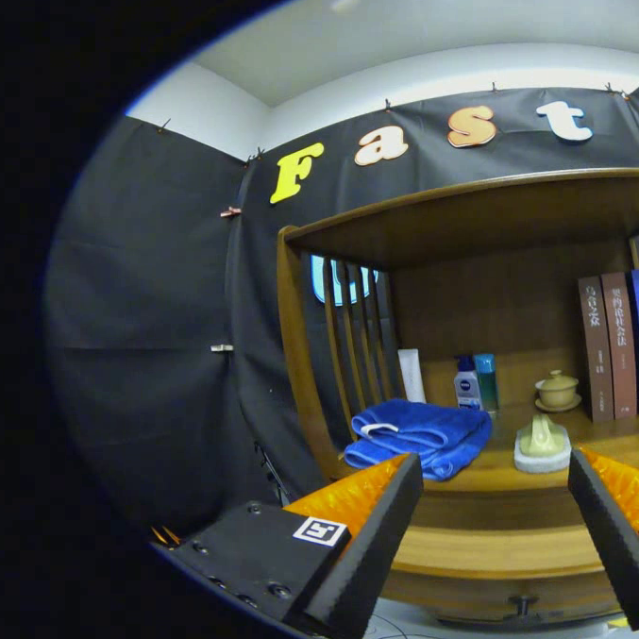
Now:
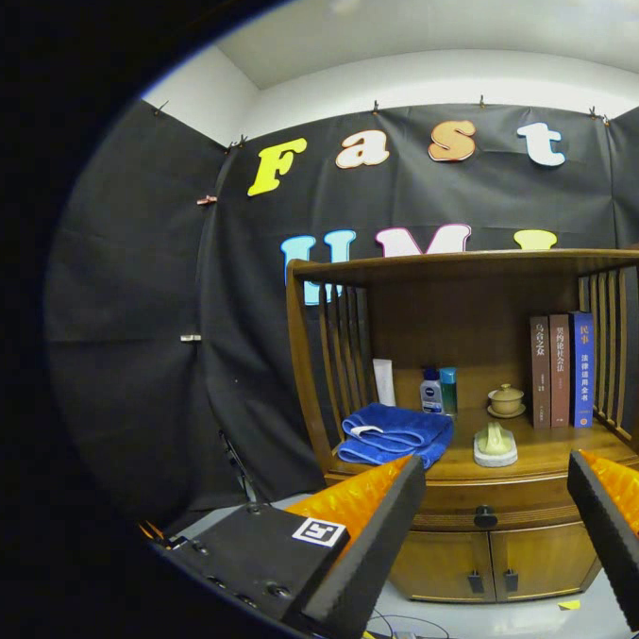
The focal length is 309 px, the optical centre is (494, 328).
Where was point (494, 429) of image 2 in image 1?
[540, 424]
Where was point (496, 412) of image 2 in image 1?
[545, 406]
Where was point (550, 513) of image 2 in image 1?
hidden
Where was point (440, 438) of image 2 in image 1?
[471, 438]
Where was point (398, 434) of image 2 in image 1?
[417, 433]
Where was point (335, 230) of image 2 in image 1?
hidden
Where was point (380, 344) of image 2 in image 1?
[408, 335]
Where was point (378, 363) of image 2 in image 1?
[404, 355]
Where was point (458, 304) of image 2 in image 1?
[493, 280]
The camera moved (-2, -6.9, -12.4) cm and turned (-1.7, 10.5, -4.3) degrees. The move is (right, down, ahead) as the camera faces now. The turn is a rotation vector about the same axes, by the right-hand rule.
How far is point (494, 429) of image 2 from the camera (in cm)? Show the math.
In image 1: (540, 424)
Lens distortion: too large to triangulate
Depth ≈ 50.6 cm
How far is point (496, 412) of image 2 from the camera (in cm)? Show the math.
In image 1: (545, 406)
Lens distortion: too large to triangulate
Depth ≈ 68.9 cm
